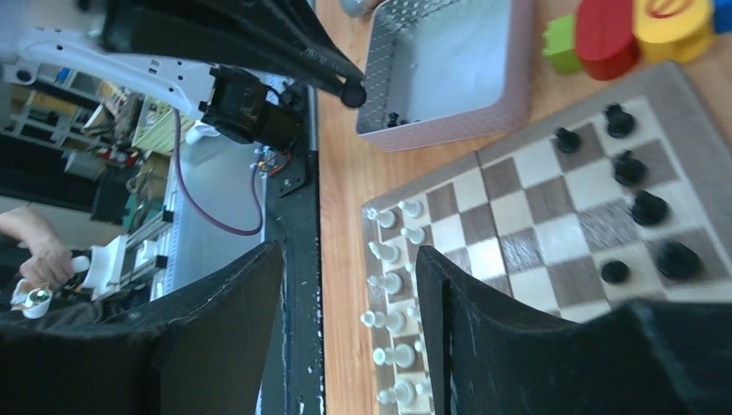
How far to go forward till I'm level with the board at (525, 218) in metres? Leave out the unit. 0.092
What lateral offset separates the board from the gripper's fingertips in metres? 0.130 to the right
